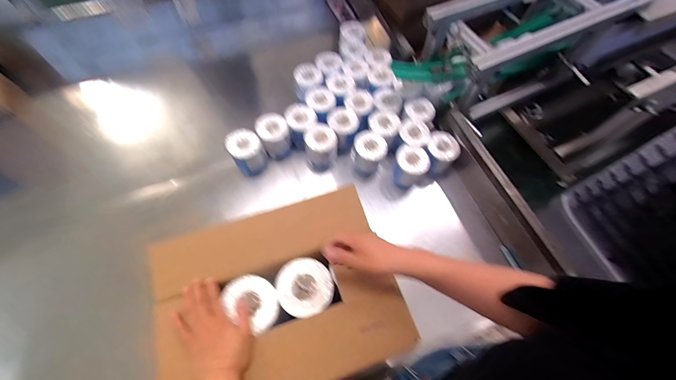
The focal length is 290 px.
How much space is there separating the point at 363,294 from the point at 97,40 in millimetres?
1442

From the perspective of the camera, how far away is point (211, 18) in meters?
1.30

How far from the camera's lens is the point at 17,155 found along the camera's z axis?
1.20 meters

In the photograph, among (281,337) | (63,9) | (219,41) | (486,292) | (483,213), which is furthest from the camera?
(219,41)

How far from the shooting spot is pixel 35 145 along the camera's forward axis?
1210 mm

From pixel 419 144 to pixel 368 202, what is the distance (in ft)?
0.84

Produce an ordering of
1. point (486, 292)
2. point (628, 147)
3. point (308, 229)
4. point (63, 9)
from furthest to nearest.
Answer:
1. point (628, 147)
2. point (63, 9)
3. point (308, 229)
4. point (486, 292)

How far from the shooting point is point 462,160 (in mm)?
939

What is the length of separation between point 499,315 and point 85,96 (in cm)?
163.2

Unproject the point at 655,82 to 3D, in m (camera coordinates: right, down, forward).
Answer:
(1.369, -0.463, 1.259)

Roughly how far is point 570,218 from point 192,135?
4.629ft

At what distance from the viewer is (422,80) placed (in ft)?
3.32

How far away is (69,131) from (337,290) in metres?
1.44

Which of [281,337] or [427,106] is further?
[427,106]

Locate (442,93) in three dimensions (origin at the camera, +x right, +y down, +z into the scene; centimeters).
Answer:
(35.8, -33.2, 100.0)

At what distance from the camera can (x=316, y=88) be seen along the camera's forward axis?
1.00 meters

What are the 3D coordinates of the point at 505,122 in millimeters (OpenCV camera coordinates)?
(1255, -503, 2186)

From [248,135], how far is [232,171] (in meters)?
0.15

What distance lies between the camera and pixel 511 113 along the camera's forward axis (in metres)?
2.24

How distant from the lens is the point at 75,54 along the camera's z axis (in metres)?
1.20

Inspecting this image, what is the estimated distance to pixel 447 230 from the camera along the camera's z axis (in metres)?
0.89

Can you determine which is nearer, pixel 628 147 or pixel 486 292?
pixel 486 292

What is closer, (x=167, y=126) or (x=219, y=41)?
(x=167, y=126)
